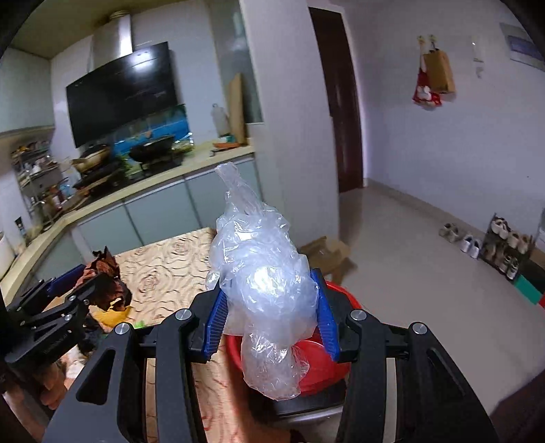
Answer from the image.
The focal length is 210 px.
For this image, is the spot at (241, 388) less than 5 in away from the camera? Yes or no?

No

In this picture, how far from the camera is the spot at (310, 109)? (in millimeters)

821 mm

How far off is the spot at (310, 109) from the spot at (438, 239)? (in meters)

1.337 m

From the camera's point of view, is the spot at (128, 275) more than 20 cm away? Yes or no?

Yes

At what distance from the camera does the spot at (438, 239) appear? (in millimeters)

1252 mm

